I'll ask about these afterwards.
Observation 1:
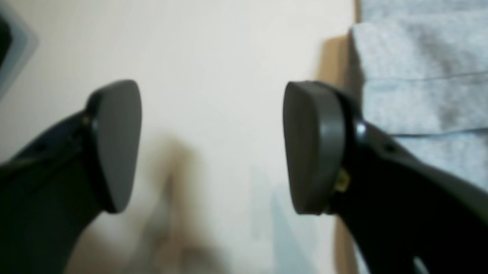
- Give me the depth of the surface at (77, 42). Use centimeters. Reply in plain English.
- Somewhere near 29.5 centimeters.
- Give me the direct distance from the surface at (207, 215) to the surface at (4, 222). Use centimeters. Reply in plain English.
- Approximately 18.6 centimeters.
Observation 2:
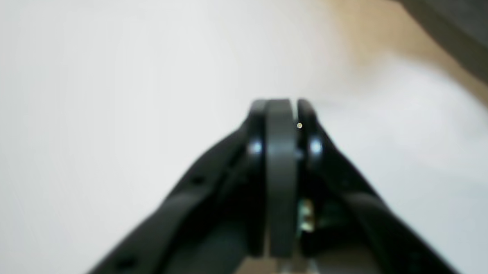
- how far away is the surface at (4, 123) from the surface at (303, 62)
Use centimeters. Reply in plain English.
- Approximately 10.6 centimeters.
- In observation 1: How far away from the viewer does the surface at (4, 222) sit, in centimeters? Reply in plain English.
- The camera is 5.7 centimeters from the surface at (4, 222).
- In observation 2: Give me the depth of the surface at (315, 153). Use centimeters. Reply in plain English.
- It's roughly 9.1 centimeters from the lens.
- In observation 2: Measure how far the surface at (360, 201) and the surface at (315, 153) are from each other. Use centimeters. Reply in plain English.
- Roughly 1.9 centimeters in a straight line.
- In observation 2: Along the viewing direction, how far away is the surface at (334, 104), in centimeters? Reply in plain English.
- It's 11.8 centimeters away.
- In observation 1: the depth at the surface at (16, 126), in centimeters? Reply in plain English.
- 31.7 centimeters, roughly.
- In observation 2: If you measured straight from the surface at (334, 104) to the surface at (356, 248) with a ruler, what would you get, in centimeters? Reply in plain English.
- Roughly 5.8 centimeters in a straight line.
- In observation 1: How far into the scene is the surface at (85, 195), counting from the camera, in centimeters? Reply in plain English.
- The surface at (85, 195) sits about 8.3 centimeters away.
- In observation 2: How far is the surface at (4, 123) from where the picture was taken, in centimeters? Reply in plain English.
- The depth is 14.0 centimeters.
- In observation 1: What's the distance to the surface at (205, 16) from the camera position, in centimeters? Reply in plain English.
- I'd say 24.7 centimeters.
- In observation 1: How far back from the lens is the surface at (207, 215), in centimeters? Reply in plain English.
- The camera is 23.7 centimeters from the surface at (207, 215).
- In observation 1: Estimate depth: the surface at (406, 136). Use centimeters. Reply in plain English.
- Roughly 18.5 centimeters from the viewpoint.
